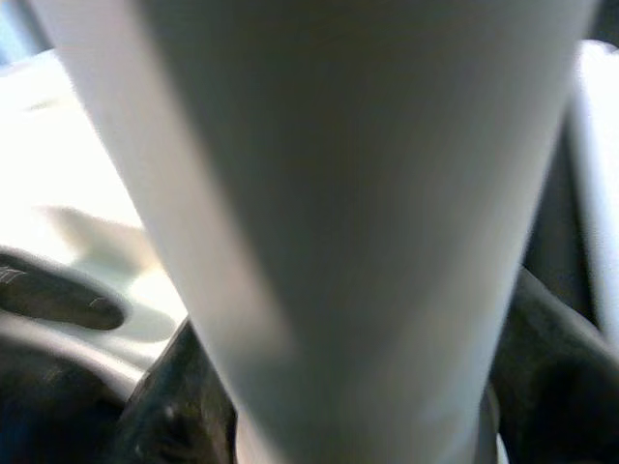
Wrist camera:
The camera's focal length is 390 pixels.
- What's the camera's distance to the spot at <107, 72> (inches)? Answer in a sentence.
- The estimated depth of the spot at <107, 72> from the camera is 2 inches.
- So is the spot at <346, 375> further from the camera than 1 inch, would you say? (yes/no)
- Yes
- What's the depth to the spot at <371, 87> (inches)? Answer in a sentence.
- Measured from the camera, the spot at <371, 87> is 2 inches away.
- does the camera sit more than 5 inches from the spot at <538, 360>
(yes/no)
- No
- How far is it from the spot at <107, 72> over to the spot at <346, 375> (inches)? Answer in a sentence.
- The straight-line distance between the spot at <107, 72> and the spot at <346, 375> is 2 inches.
- Report the point-to-point distance between the spot at <538, 360> and the spot at <371, 87>. Give it in inches. Answer in a sentence.
- A straight line from the spot at <538, 360> to the spot at <371, 87> would be 2 inches long.
- Estimate, in the real 3D scene, the distance from the spot at <408, 363> to the spot at <569, 319>. Give it in inches. Answer in a sentence.
- The estimated distance from the spot at <569, 319> to the spot at <408, 363> is 1 inch.
